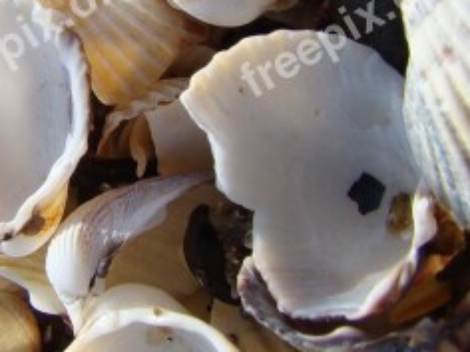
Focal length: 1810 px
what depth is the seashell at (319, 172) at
Approximately 20.1 centimetres.

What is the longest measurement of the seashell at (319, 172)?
Approximately 3.3 centimetres.

